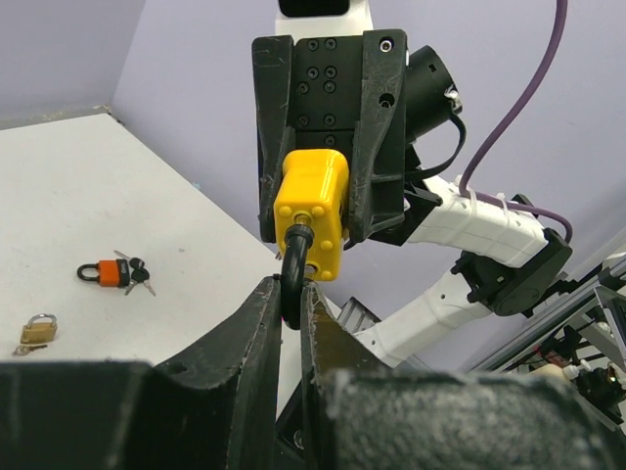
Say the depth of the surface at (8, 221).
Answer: 63.3 centimeters.
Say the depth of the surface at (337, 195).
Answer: 16.6 centimeters.
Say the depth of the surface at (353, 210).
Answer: 17.1 centimeters.
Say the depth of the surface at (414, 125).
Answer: 31.2 centimeters.
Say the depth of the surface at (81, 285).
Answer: 62.6 centimeters.
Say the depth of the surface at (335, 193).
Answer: 16.2 centimeters.
